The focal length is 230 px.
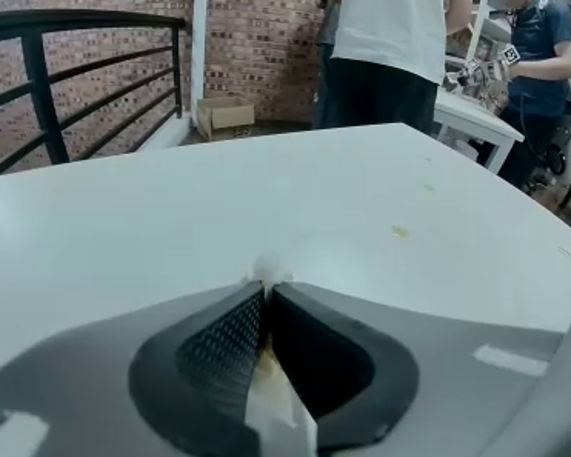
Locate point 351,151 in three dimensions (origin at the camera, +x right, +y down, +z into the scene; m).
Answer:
(0.083, -0.092, 0.271)

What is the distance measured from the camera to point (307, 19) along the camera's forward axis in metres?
1.46

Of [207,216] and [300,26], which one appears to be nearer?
[207,216]

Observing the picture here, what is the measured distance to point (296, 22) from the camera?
146.9 centimetres

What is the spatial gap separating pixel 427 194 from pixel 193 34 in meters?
2.09

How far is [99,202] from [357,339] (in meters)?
0.19

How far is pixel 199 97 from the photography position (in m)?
1.74

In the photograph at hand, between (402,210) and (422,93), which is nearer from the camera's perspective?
(402,210)

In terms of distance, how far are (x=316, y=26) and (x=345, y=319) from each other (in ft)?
7.40

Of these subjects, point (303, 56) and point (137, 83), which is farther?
point (303, 56)

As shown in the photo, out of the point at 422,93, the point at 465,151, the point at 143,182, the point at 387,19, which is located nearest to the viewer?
the point at 143,182

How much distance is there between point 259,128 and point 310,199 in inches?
83.59

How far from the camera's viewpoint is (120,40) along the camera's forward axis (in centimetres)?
134.7

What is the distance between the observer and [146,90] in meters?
1.74

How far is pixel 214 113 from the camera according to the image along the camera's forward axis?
1.55 m

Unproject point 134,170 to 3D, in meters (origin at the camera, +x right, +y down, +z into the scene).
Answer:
(-0.137, -0.048, 0.181)

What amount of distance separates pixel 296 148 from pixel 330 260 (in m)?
0.15

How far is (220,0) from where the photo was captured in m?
1.27

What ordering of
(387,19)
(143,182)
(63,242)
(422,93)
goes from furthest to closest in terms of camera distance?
(422,93), (387,19), (143,182), (63,242)

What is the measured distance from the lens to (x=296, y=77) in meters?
1.83

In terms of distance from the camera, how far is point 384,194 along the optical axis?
21.4cm

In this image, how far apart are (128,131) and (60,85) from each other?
968mm

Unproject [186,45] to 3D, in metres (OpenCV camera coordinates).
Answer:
(-0.856, -1.559, 1.500)
